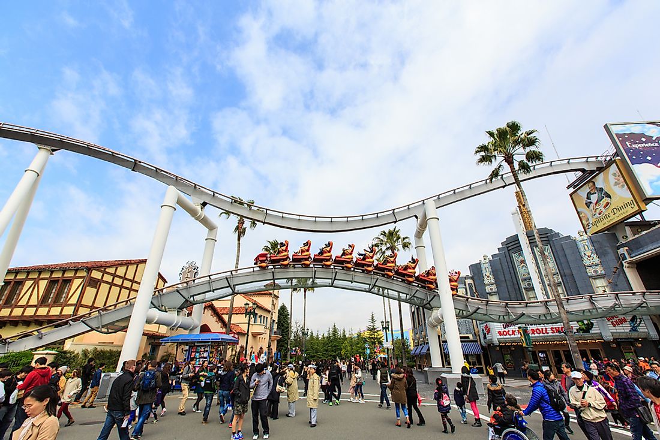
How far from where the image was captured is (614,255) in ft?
83.2

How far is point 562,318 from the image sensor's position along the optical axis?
661 inches

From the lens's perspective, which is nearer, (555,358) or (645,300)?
(645,300)

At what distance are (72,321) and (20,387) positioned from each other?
1380cm

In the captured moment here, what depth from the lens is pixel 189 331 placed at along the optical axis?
1986 cm

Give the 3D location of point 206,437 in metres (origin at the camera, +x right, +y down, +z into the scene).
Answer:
(-3.36, 5.91, 8.25)

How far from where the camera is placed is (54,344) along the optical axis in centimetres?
1864

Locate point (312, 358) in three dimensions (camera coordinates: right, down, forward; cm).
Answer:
(-352, 2760, 6047)

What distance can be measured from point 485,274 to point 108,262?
3618cm

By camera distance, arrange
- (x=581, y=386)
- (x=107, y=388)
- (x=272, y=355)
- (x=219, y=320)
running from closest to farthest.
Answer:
1. (x=581, y=386)
2. (x=107, y=388)
3. (x=219, y=320)
4. (x=272, y=355)

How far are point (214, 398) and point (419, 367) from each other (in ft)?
131

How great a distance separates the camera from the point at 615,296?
1939cm

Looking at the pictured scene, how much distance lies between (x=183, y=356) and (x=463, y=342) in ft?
95.6

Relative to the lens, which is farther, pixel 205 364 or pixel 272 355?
pixel 272 355

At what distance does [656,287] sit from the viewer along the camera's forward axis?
23.4 m

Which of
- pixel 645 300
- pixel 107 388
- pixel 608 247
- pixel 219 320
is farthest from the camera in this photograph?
pixel 219 320

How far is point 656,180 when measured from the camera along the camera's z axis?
23.1 m

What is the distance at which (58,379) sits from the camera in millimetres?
8938

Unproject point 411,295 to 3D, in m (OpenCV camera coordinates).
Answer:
(5.43, 5.03, 20.17)

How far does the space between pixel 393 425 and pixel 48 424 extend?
9005 millimetres

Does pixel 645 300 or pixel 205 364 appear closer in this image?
pixel 205 364

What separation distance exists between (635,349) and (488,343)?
36.0ft

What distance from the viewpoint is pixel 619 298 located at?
19.4m
